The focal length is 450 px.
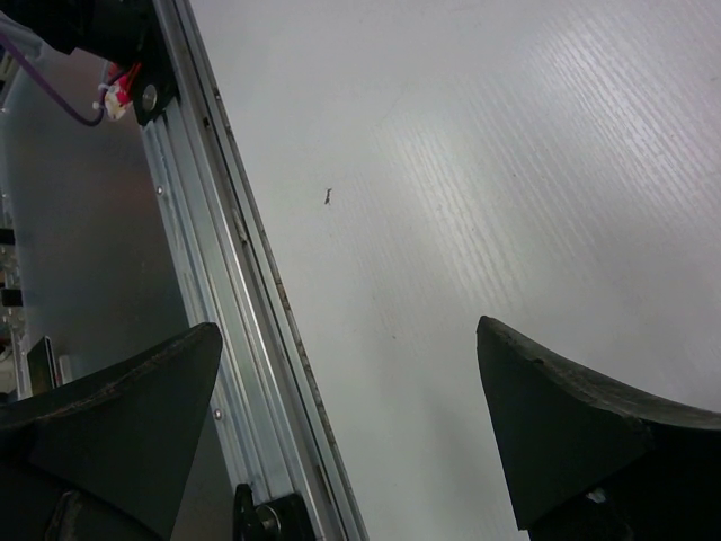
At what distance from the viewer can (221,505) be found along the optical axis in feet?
1.273

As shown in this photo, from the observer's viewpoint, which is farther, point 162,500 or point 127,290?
point 127,290

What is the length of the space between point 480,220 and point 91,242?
1.696ft

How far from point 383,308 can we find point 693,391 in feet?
0.557

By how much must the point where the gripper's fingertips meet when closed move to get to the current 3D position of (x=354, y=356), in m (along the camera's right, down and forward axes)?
(-0.001, 0.038, 0.160)

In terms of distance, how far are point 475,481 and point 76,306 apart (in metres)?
0.563

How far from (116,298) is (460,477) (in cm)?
44.3

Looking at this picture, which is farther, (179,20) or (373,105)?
(179,20)

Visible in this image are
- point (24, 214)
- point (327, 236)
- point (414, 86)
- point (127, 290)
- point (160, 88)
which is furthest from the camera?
point (24, 214)

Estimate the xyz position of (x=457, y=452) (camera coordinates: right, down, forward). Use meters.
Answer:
(0.056, 0.105, 0.260)

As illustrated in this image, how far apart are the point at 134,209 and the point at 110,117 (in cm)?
13.7

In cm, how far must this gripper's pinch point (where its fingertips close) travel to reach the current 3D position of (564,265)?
13.9

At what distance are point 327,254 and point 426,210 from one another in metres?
0.086

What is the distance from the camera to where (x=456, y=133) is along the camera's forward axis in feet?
0.887

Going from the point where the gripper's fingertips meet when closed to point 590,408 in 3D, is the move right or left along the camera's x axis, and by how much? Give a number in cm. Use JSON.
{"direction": "right", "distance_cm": 4.4}

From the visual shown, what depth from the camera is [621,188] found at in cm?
21.6

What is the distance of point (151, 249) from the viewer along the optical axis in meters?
0.478

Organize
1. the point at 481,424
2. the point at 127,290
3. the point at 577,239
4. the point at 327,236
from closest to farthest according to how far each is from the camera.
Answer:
the point at 577,239, the point at 481,424, the point at 327,236, the point at 127,290

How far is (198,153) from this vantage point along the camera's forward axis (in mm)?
436

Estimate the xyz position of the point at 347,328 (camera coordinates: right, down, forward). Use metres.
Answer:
(-0.011, 0.038, 0.314)

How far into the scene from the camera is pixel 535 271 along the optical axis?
23.9 cm

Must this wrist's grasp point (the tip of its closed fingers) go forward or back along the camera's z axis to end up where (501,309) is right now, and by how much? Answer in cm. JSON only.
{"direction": "forward", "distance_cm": 10.0}

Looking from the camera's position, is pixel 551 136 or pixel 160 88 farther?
pixel 160 88

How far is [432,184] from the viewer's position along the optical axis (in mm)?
279

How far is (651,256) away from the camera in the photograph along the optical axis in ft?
0.680

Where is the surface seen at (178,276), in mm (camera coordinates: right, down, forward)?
(-184, 3, 444)

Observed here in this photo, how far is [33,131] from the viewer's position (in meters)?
0.719
